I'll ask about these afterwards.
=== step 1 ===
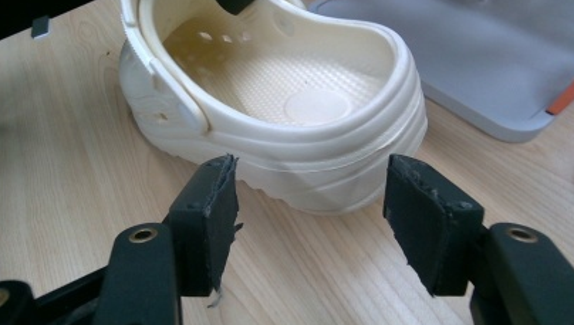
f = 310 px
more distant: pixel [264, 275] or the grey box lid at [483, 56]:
the grey box lid at [483, 56]
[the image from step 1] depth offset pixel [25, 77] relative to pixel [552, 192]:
0.153 m
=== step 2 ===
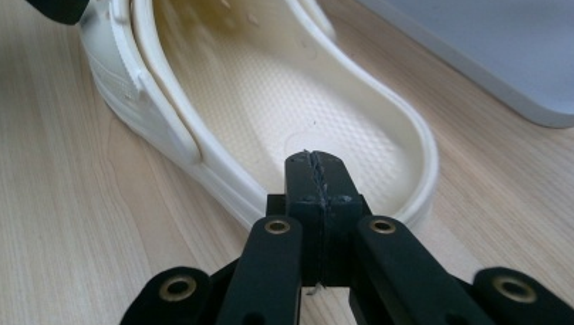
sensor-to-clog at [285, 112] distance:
0.184 m
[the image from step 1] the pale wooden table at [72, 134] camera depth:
0.281 m
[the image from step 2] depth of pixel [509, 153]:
0.168 m
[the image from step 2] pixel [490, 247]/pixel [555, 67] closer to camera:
pixel [490, 247]
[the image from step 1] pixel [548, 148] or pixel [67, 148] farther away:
pixel [67, 148]
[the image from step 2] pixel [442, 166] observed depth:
0.169 m
